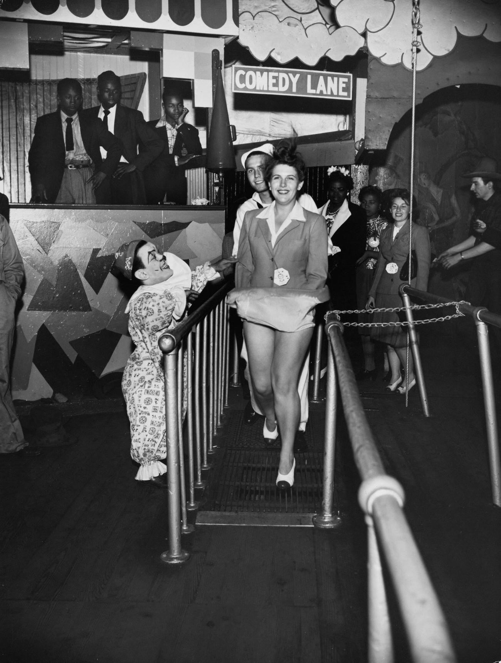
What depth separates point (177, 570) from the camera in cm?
305

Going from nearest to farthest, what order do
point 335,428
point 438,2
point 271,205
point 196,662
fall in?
point 196,662, point 335,428, point 271,205, point 438,2

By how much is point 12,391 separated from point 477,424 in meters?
4.44

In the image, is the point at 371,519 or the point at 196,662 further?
the point at 196,662

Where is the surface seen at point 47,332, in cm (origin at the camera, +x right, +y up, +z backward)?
(-205, -1, -638)

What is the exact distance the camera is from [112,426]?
18.5ft

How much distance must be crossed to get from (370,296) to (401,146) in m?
3.24

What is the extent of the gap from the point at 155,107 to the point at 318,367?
441cm

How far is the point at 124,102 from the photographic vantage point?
27.1 ft

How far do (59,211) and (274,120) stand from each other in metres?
3.89

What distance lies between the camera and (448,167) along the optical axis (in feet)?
29.5

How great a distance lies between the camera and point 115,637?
2559 millimetres

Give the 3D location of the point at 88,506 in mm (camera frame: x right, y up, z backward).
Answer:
(-1002, -1084, -3900)

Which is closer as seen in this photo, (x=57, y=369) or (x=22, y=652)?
(x=22, y=652)

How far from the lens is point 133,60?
8.36m

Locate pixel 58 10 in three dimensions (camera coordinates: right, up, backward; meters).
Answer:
(-2.02, 3.38, -6.64)

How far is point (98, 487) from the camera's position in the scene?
4.21 metres

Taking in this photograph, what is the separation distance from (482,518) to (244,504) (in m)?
1.35

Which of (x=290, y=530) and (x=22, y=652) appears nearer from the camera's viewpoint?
(x=22, y=652)

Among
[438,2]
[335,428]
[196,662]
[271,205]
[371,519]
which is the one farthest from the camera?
[438,2]

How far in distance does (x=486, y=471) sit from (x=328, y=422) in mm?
1611

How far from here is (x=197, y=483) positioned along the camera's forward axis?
12.9 feet

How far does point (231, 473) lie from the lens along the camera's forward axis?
4.18 meters
